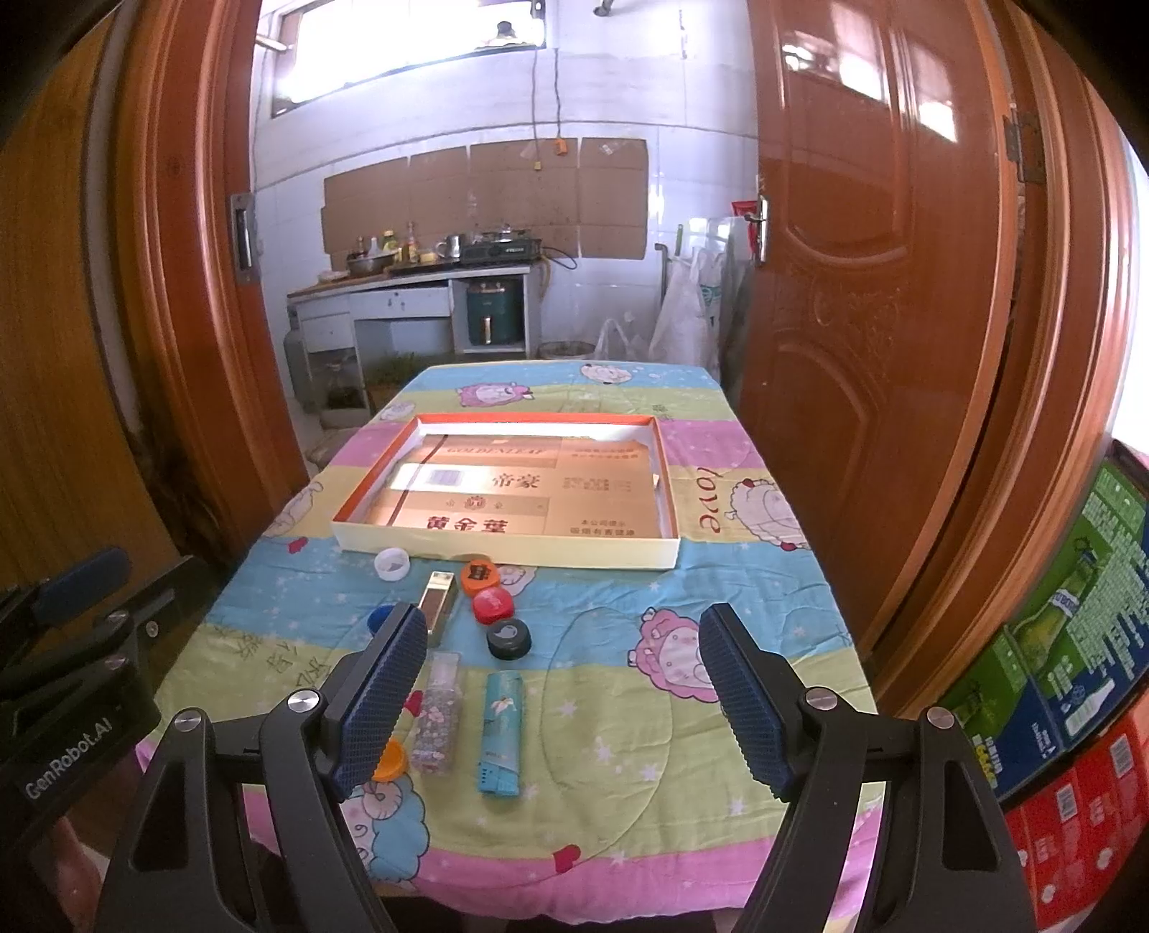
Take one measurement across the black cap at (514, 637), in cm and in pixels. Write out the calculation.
Real size ≈ 2.9 cm
Opposite edges: (487, 645), (530, 634)
Size in pixels = √((530 - 487)² + (645 - 634)²) = 44 px
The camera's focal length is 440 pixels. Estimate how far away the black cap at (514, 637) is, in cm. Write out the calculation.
Distance from the camera = focal length × real size / size in pixels = 440 × 2.9 / 44 = 29.0 cm
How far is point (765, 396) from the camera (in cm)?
104.1
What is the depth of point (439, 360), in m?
2.11
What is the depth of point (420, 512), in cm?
41.5
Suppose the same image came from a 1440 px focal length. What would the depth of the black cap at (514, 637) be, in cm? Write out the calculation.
Distance from the camera = focal length × real size / size in pixels = 1440 × 2.9 / 44 = 94.9 cm
